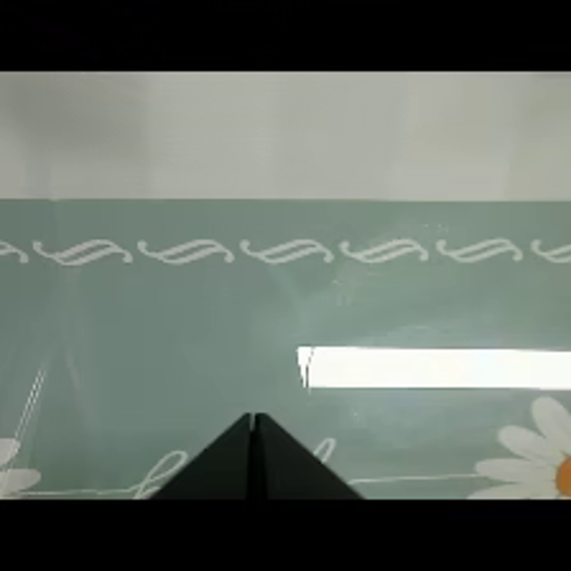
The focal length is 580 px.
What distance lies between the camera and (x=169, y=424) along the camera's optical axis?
0.829 ft

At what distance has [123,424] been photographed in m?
0.25

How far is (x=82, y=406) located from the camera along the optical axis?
0.24 meters

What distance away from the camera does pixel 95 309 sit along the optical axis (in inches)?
8.69

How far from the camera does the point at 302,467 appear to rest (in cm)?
14.9

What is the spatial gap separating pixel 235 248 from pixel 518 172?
0.10 meters

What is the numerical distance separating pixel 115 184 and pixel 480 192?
12.9 cm

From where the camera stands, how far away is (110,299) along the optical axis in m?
0.22

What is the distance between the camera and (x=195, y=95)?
0.18m

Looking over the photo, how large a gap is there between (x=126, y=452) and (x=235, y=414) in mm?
52

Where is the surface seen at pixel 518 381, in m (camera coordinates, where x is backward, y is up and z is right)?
(-0.259, -0.028, 0.120)

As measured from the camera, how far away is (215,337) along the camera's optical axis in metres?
0.23

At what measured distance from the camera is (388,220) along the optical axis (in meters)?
0.21

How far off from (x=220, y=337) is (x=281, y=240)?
0.05m

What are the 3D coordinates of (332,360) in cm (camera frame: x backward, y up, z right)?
(-24.5, -1.8, 3.6)

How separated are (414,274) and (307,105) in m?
0.08

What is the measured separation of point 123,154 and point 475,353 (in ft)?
0.54

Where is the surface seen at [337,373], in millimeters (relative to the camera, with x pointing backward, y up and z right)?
(-249, -24, 38)
